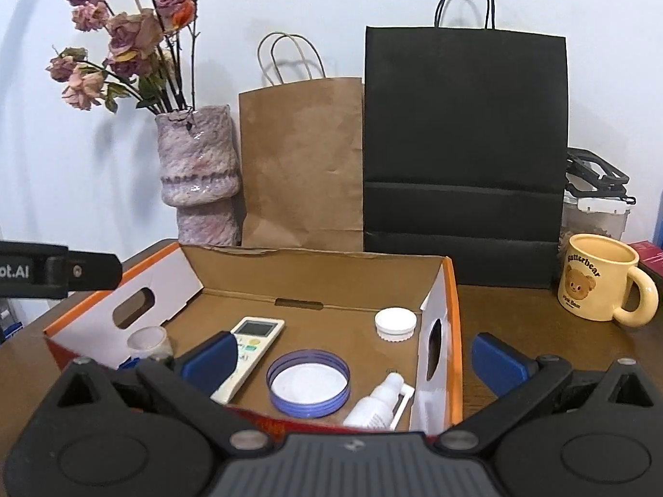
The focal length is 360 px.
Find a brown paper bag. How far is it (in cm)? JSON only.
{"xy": [302, 163], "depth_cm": 49.6}
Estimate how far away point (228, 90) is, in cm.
54.9
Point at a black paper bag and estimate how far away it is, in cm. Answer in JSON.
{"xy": [466, 153], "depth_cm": 40.3}
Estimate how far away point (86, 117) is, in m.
0.637
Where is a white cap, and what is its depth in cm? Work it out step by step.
Location: (396, 324)
Edges: (374, 324), (416, 324)
Size in pixels = 416 - 374 = 42 px
Actual size: about 4.1 cm
Depth = focal length * actual size / size in pixels = 360 * 4.1 / 42 = 35.1 cm
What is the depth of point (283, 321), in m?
0.356
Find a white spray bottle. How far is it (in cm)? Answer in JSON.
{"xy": [379, 404], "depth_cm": 23.1}
